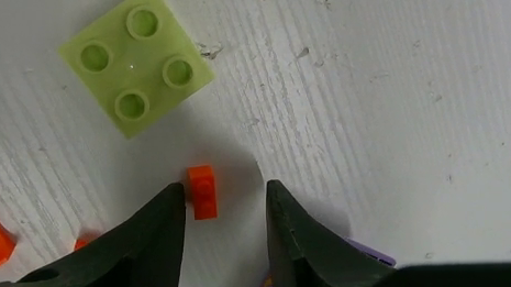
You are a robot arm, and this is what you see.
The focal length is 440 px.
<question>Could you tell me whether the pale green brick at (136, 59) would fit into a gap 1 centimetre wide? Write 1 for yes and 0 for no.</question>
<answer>0</answer>
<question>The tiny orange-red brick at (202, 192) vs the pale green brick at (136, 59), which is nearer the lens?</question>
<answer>the pale green brick</answer>
